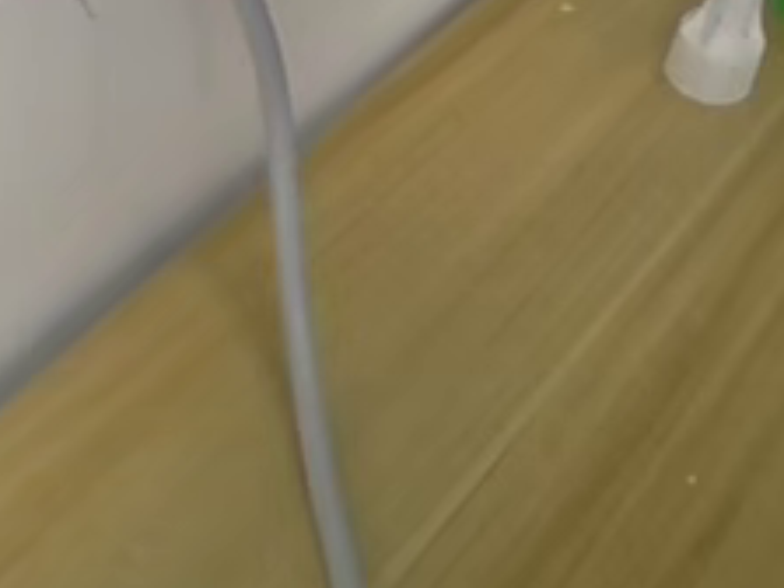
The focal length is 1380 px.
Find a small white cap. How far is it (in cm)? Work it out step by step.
Location: (719, 50)
Opposite edges: (683, 22), (766, 50)
Span in pixels = √((766 - 683)² + (50 - 22)²) = 88 px
Actual span ≈ 2.5 cm
Distance = focal length · actual span / span in pixels = 1380 · 2.5 / 88 = 39.2 cm
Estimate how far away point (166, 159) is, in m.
0.347
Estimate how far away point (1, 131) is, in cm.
29.1
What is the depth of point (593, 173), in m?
0.396
